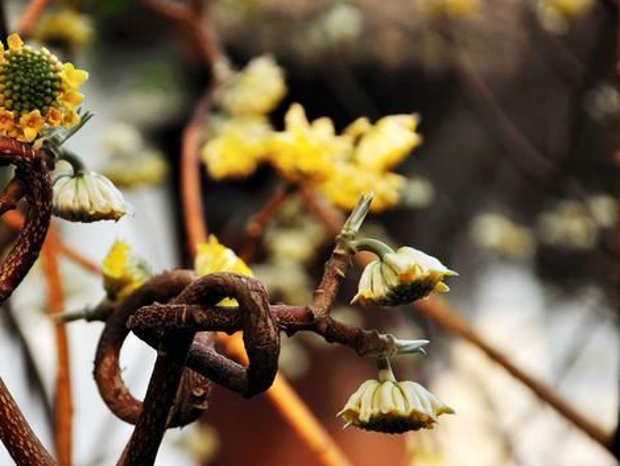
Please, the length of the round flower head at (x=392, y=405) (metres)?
0.033 meters.
